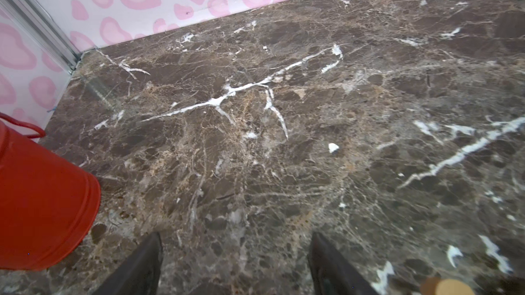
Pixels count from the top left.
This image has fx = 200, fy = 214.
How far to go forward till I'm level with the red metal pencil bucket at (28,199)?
roughly 48 millimetres
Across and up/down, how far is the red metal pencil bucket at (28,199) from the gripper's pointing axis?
153 millimetres left, 23 millimetres down
